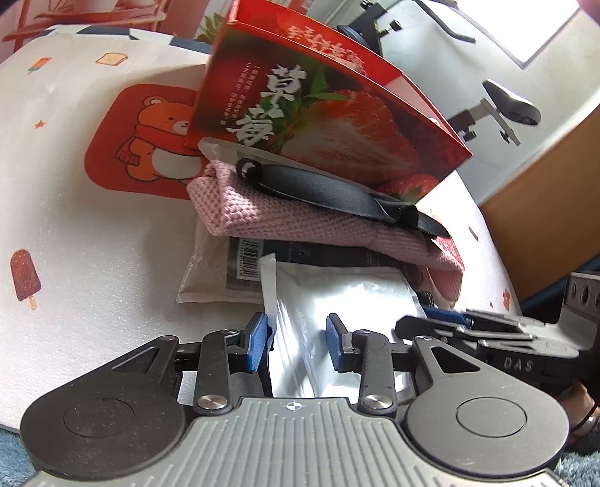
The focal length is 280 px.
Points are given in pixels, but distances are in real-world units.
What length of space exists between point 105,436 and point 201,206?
0.149 m

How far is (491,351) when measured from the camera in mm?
137

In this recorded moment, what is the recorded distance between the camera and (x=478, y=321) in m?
0.207

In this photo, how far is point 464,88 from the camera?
2.993ft

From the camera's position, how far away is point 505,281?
478mm

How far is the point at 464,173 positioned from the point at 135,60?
1296 millimetres

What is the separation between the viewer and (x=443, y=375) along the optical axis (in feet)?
0.219

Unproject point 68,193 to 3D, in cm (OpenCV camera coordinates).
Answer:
(-17.6, -4.7, 16.1)

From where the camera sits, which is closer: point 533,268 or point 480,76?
point 533,268

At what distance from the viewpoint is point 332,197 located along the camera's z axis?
0.629 feet

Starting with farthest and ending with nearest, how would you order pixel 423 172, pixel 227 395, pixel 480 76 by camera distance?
pixel 480 76 > pixel 423 172 > pixel 227 395

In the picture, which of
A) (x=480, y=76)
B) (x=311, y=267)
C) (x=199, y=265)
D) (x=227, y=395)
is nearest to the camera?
(x=227, y=395)

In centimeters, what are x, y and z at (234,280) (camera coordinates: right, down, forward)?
(-4.0, 1.8, 18.3)

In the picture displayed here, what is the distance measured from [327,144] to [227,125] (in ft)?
0.321

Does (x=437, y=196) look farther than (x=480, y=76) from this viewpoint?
No

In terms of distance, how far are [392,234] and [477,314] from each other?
11.1 centimetres

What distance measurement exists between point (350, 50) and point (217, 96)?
0.959 feet

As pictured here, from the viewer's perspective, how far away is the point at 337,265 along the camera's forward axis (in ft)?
0.693

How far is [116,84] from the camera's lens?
0.784ft

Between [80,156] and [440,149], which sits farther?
[440,149]

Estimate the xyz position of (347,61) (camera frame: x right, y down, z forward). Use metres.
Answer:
(0.085, -0.311, 0.371)

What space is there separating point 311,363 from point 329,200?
0.349ft

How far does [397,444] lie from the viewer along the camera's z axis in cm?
4.5
